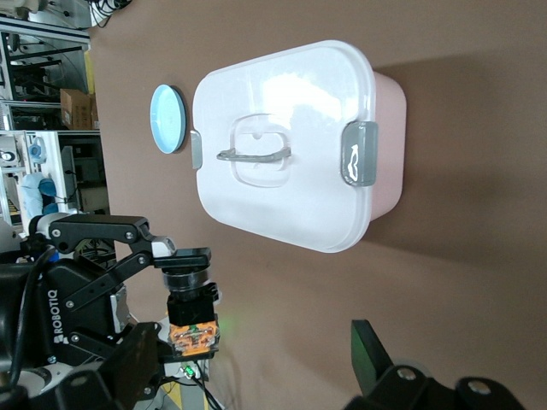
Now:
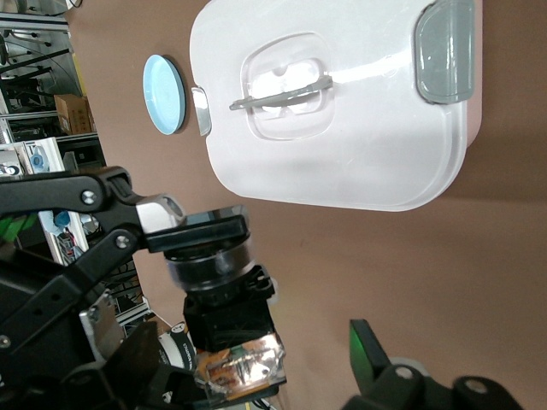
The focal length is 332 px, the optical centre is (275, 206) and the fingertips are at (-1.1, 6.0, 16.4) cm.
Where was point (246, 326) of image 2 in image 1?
[200, 314]
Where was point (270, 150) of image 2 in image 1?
[244, 191]
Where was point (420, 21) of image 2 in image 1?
[345, 130]
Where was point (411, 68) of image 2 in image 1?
[338, 159]
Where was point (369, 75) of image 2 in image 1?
[314, 156]
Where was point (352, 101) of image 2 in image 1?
[302, 170]
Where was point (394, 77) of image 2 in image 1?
[328, 161]
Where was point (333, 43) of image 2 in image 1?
[293, 128]
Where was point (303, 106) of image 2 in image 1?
[270, 165]
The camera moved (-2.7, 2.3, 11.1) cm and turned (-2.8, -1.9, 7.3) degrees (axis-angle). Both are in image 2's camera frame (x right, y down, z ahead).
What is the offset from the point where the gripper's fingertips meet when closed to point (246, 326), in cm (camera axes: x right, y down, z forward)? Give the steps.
In image 1: (200, 314)
Lens distortion: small
Corrected for the turn = (200, 314) rotated by (2.8, 1.9, -7.3) degrees = (225, 303)
Parallax in y = 303 − 326 = -23 px
Pixels from centre = 303 − 206 = 97 px
Depth = (focal length × move down − pixels from centre × move ahead) / parallax = (332 × 2.3 − 97 × 11.1) / (-23) = (763.6 − 1076.7) / (-23) = -313.1 / (-23) = 13.6 cm
Right of the camera = (x − centre x) × depth / focal length = (246 − 275) × 13.6 / 332 = -1.2 cm
Down from the camera = (y − centre y) × depth / focal length = (326 − 206) × 13.6 / 332 = 4.9 cm
Offset = (right, down, depth) − fingertips = (-1.2, 4.9, 13.6) − (-1.1, 6.0, 16.4) = (-0.1, -1.1, -2.8) cm
Would closing now pinch that exact spot? maybe
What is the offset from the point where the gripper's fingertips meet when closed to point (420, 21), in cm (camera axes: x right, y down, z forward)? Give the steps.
In image 1: (345, 130)
Lens distortion: small
Corrected for the turn = (345, 130) rotated by (2.8, 1.9, -7.3) degrees = (346, 103)
Parallax in y = 103 − 21 = 82 px
Pixels from centre = 103 − 206 = -103 px
Depth = (focal length × move down − pixels from centre × move ahead) / parallax = (332 × 2.3 − (-103) × 11.1) / 82 = (763.6 − (-1143.3)) / 82 = 1906.9 / 82 = 23.3 cm
Right of the camera ≈ 10.3 cm
Down from the camera ≈ -13.2 cm
Offset = (right, down, depth) − fingertips = (10.3, -13.2, 23.3) − (-1.1, 6.0, 16.4) = (11.4, -19.2, 6.9) cm
Would closing now pinch that exact spot? no
